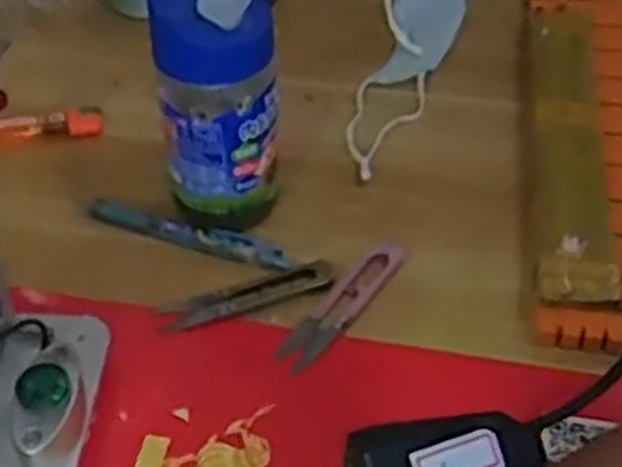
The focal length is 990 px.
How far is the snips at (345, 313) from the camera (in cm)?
54.4
